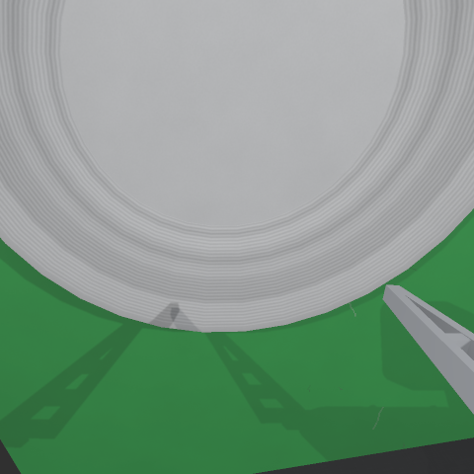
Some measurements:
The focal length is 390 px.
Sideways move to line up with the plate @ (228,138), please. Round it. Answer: Best guess: 2 centimeters to the right.
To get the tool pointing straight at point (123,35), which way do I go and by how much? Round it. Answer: 2 centimeters to the left and 6 centimeters up to line up with point (123,35).
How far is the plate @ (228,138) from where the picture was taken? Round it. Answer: Around 17 centimeters.
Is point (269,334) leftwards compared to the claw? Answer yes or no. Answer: no
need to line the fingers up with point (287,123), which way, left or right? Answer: I'd say right.
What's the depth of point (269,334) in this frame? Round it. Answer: About 22 centimeters.
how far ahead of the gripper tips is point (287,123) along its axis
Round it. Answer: 9 centimeters along the approach axis.
